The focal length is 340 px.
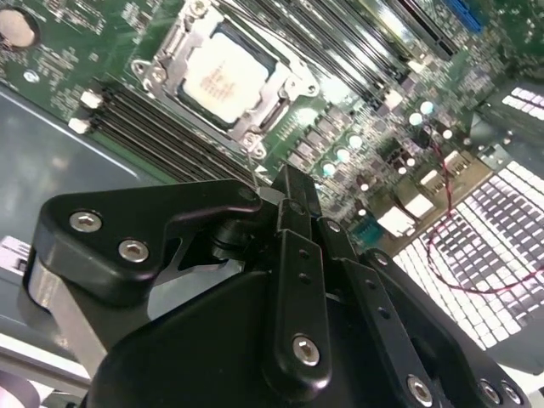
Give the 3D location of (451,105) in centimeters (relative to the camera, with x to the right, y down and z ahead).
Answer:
(12.2, -6.5, 22.5)

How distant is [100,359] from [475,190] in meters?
0.228

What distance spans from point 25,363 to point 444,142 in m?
0.261

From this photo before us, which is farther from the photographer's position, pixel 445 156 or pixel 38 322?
pixel 445 156

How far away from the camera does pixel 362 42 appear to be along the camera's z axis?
20.3 centimetres

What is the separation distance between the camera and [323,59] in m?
0.208

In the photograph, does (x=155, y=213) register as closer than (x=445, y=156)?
Yes

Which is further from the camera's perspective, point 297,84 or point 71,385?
point 297,84

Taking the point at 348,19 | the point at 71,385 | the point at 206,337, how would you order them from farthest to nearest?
the point at 348,19, the point at 71,385, the point at 206,337

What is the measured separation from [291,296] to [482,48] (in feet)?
0.712

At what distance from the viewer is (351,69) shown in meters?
0.211

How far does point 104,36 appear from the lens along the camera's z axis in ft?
0.664

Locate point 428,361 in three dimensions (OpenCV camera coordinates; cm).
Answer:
(4.3, 4.4, 9.1)

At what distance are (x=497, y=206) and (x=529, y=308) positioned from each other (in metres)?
0.065

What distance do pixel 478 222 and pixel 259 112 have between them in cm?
15.1

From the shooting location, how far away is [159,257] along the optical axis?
72 millimetres

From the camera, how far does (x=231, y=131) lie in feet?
0.744

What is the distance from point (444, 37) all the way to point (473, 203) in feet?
0.335

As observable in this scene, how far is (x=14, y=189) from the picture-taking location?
0.821 ft

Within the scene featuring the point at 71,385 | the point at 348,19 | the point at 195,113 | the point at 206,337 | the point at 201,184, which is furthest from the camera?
the point at 195,113

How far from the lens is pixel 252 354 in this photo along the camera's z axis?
0.213 feet

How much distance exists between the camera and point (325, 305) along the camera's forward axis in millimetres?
77

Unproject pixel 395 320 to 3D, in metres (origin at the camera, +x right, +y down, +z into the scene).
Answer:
(0.031, 0.029, 0.083)
